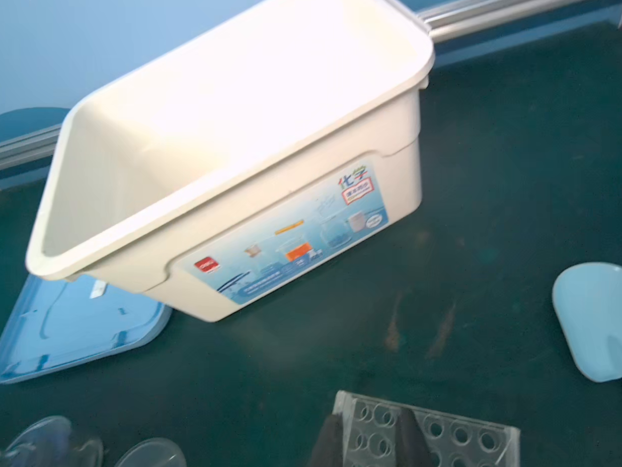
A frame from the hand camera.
Input: If the ratio of the length of the light blue scoop at (619,335) to the length of the white bin at (277,174) were reported as greater than 1, would that be an error?
Output: yes
Input: If a text caption were centered exactly between the printed label at (334,213) and the light blue scoop at (619,335), on which side of the caption would the printed label at (334,213) be: right or left?
Output: left
Input: Which one could be packed into the other's tight-fitting case, the light blue scoop at (619,335) or the white bin at (277,174)?
Output: the light blue scoop
Input: Numbering them 1 and 2 from the left in this photo, which gets number 1, the printed label at (334,213) or the light blue scoop at (619,335)?
Output: the printed label
